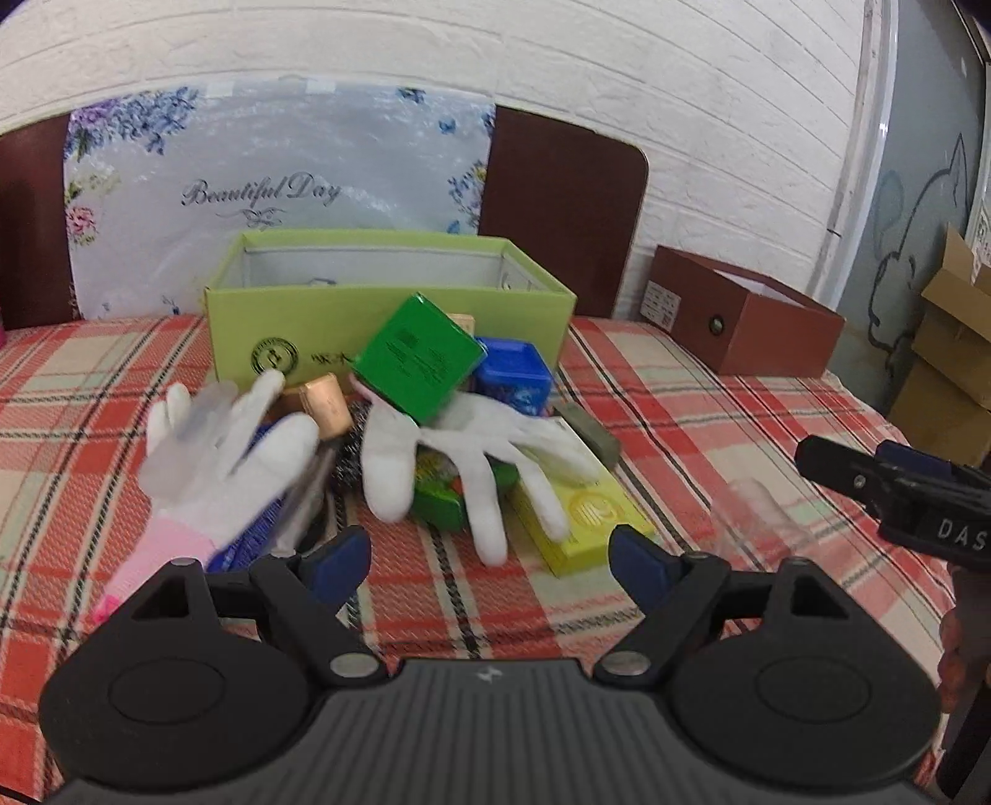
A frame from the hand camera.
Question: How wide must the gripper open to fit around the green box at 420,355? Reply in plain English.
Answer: For the green box at 420,355, the width is 5.9 cm.

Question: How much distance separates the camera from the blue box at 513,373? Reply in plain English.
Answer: The estimated depth of the blue box at 513,373 from the camera is 31.2 cm.

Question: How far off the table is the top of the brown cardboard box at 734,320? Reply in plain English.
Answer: Measured up from the table, the highest point of the brown cardboard box at 734,320 is at 11.4 cm.

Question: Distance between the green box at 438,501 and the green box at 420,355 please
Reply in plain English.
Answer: As the crow flies, the green box at 438,501 to the green box at 420,355 is 9.6 cm.

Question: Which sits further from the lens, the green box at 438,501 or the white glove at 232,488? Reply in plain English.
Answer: When the white glove at 232,488 and the green box at 438,501 are compared by camera distance, the farther is the green box.

